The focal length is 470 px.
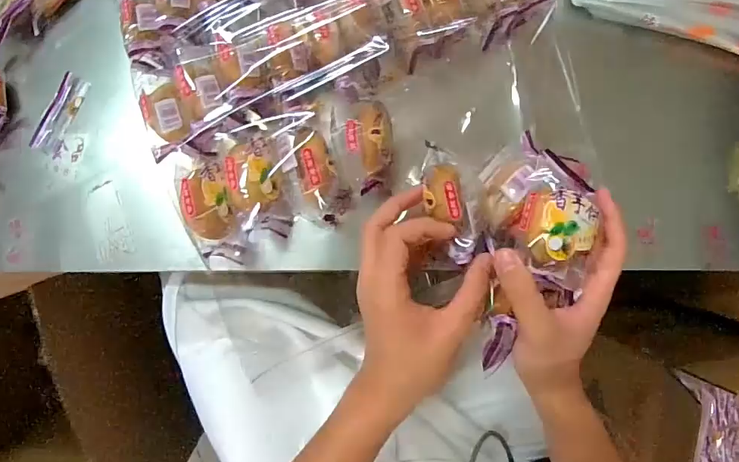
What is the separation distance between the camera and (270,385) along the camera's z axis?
1.552ft

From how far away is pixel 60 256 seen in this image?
39.5 centimetres

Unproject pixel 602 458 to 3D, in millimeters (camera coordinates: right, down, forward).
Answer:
(183, 182, 308)

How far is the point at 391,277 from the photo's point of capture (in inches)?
12.17

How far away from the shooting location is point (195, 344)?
480mm

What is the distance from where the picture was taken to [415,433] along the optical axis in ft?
1.54

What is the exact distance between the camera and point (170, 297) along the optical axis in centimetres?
48.3

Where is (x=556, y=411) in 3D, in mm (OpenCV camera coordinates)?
(136, 133, 306)

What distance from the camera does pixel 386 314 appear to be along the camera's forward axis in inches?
12.11

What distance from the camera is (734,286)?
22.61 inches

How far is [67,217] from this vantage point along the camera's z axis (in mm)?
397
